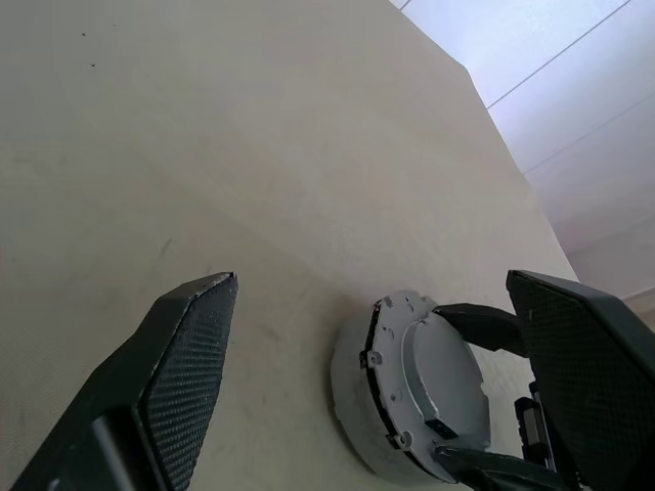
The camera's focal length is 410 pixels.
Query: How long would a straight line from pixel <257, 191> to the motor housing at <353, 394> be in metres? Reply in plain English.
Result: That's roughly 0.12 m.
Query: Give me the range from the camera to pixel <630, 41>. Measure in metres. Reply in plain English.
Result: Estimated at 0.85 m.
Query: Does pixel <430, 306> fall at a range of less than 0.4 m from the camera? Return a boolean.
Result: True
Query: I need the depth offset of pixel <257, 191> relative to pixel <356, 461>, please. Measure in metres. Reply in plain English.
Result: 0.04 m farther.
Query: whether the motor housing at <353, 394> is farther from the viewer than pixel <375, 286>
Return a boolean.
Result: False
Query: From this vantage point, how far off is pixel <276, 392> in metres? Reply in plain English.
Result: Roughly 0.17 m.
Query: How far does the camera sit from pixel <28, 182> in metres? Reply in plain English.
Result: 0.15 m, roughly.
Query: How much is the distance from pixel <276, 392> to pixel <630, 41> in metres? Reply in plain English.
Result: Just about 1.08 m.
